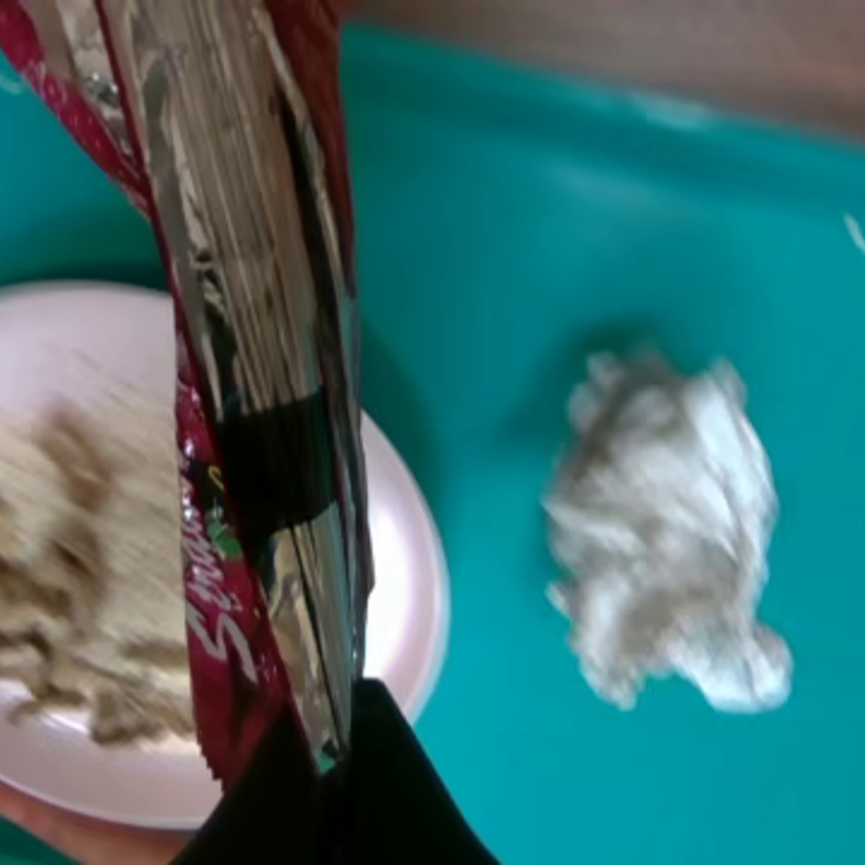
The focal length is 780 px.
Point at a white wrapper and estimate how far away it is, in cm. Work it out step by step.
Pixel: (661, 500)
Opposite edges: (550, 540), (769, 528)
Size in the image = √((769 − 550)² + (540 − 528)²) = 219 px
True size ≈ 5.0 cm
Depth = focal length × true size / size in the image = 780 × 5.0 / 219 = 17.8 cm
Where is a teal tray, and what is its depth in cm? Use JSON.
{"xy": [592, 217], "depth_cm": 20.0}
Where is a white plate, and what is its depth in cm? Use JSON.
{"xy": [32, 347], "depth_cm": 20.9}
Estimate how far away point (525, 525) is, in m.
0.235
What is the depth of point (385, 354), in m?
0.217
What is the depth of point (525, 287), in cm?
20.8
